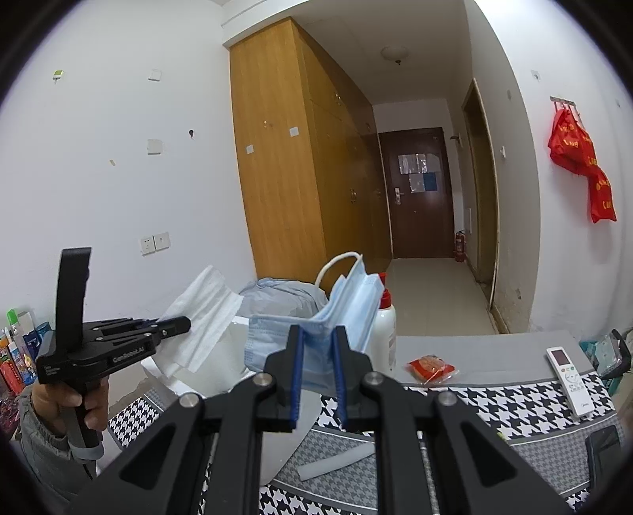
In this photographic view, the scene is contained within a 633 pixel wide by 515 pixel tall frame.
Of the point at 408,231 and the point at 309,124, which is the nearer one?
the point at 309,124

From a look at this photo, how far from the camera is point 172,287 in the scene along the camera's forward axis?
3.768 feet

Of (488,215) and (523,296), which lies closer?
(523,296)

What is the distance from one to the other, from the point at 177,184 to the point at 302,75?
105.7 centimetres

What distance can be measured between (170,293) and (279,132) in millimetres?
1173

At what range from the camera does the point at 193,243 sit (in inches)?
50.09

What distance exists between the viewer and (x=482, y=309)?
5.992 ft

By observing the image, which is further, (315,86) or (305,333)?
(315,86)

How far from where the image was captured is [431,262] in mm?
3382

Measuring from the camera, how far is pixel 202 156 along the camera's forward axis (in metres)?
1.28

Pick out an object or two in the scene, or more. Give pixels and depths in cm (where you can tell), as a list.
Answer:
- white remote [570, 374]
- foam lid [336, 462]: 24.3 cm
- box [222, 369]: 36.5 cm
- folded blue face mask [340, 309]
- tissue [202, 317]: 25.6 cm

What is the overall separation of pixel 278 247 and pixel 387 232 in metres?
2.38

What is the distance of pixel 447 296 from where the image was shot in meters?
2.23

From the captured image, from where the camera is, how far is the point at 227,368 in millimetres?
374

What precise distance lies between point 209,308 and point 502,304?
2.02 m

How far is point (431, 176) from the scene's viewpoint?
3186 mm

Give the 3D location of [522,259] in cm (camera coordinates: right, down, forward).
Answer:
(127.0, -6.4, 109.9)

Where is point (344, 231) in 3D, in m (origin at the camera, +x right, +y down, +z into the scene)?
(0.212, -0.291, 1.818)
